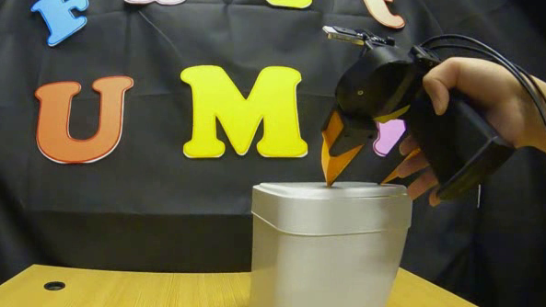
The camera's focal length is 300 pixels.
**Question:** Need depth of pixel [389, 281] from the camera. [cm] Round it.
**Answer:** 34cm

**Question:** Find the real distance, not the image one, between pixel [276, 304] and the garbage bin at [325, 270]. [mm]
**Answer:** 74mm

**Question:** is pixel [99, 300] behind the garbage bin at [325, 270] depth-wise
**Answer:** yep

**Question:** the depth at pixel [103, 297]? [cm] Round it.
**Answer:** 45cm

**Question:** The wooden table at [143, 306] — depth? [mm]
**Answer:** 450mm

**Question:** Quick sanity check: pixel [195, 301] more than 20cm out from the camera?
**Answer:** yep

